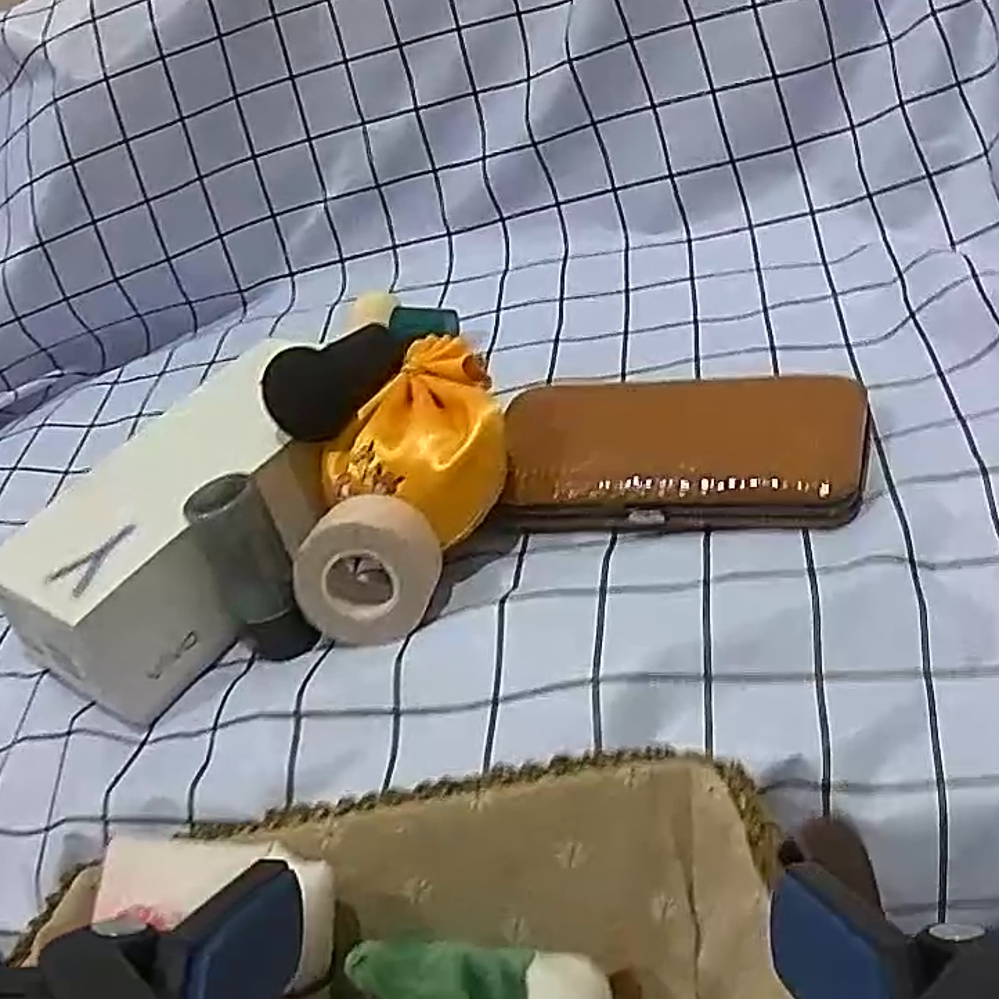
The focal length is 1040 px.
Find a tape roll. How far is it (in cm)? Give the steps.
Location: (365, 569)
Edges: (332, 640), (401, 501)
Apparent span = √((401 − 332)² + (640 − 501)²) = 155 px
Real span ≈ 5.6 cm
Depth = focal length × real span / apparent span = 1040 × 5.6 / 155 = 37.6 cm
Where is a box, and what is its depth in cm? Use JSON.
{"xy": [104, 587], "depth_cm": 35.1}
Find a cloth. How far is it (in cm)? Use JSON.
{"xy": [942, 62], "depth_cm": 45.3}
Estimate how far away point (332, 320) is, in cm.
58.5
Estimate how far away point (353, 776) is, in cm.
33.8
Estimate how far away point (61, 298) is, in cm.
57.9
